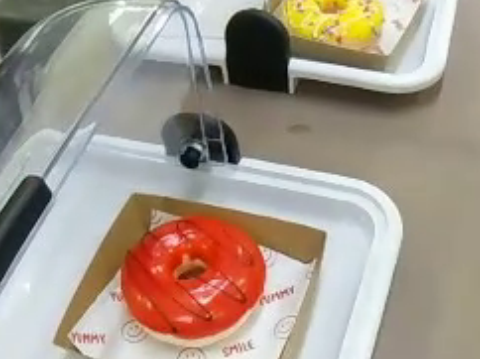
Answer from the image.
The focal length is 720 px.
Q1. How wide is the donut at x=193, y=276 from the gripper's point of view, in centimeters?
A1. 9.1 centimeters

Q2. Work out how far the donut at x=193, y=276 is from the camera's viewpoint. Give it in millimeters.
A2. 464 millimeters

